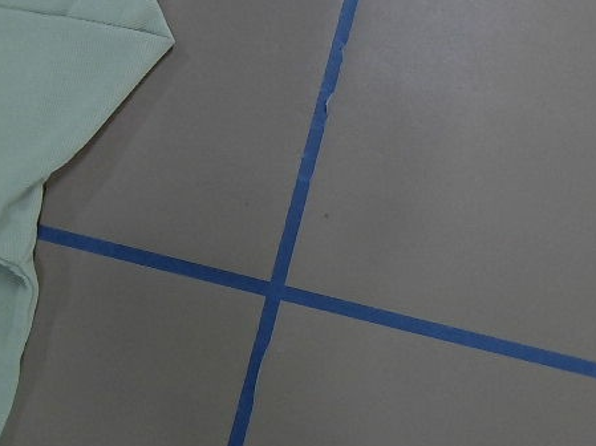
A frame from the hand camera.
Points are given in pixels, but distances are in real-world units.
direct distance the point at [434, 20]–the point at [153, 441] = 343 mm
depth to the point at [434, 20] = 428 mm
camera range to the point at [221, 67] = 427 mm
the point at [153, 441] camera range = 404 mm
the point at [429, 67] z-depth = 426 mm
